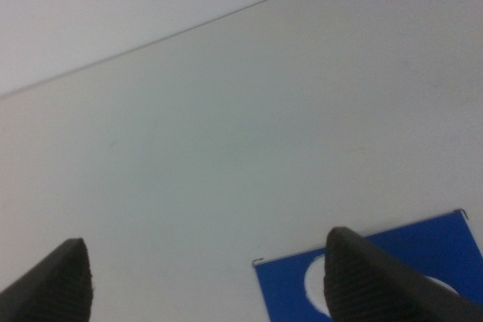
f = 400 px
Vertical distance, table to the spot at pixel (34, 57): 5.7 centimetres.
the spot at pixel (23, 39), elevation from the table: 9.1 centimetres.
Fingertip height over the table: 30.3 centimetres.
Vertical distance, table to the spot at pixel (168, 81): 0.0 centimetres.
